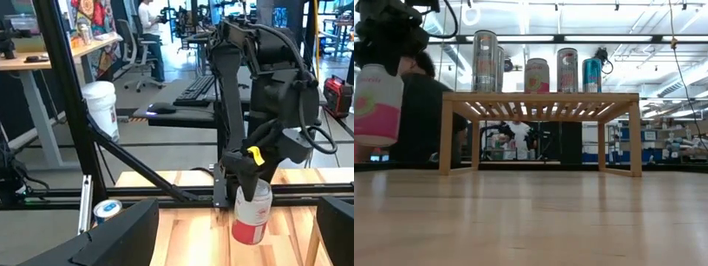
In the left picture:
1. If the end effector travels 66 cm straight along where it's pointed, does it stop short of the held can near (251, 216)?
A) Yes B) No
B
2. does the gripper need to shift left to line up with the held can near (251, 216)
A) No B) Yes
A
